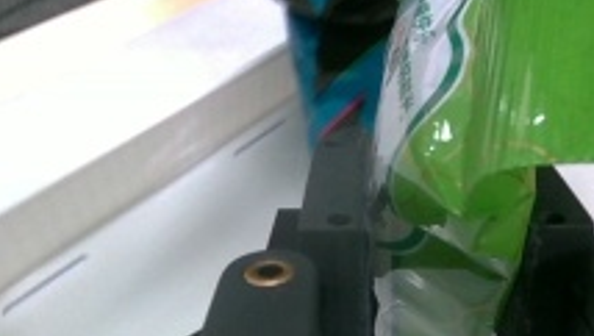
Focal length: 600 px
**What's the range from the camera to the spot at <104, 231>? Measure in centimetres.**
The spot at <104, 231> has a depth from the camera of 26.7 cm.

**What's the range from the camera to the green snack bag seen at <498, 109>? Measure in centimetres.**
The green snack bag seen at <498, 109> has a depth from the camera of 6.5 cm.

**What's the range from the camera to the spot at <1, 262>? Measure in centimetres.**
The spot at <1, 262> has a depth from the camera of 24.0 cm.

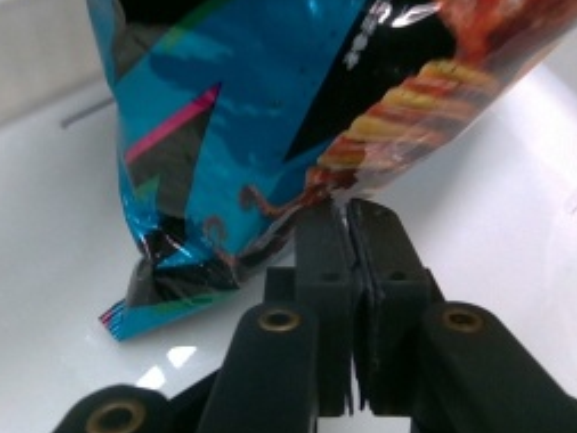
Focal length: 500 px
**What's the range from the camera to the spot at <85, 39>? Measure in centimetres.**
The spot at <85, 39> has a depth from the camera of 13.3 cm.

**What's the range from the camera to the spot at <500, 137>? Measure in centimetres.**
The spot at <500, 137> has a depth from the camera of 17.9 cm.

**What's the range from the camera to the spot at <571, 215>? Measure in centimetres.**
The spot at <571, 215> has a depth from the camera of 17.1 cm.

